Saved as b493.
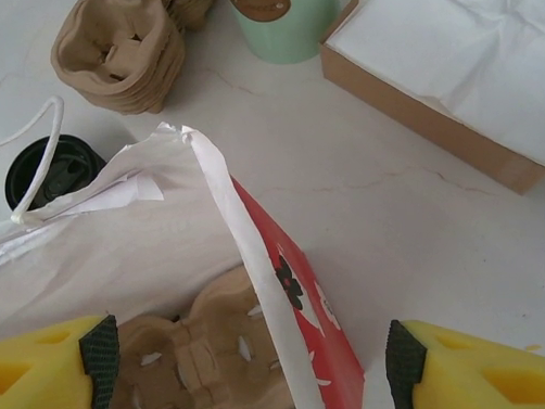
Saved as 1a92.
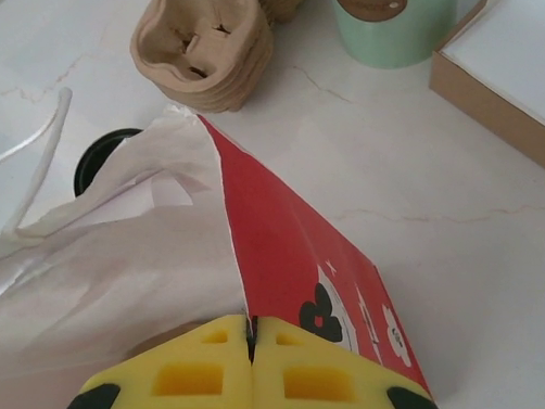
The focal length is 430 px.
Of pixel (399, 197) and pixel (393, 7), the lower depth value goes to pixel (393, 7).
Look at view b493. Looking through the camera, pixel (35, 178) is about 38.5 centimeters away.
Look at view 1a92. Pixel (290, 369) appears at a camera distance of 7.2 centimeters.
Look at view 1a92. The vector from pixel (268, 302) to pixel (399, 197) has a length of 28.5 centimeters.
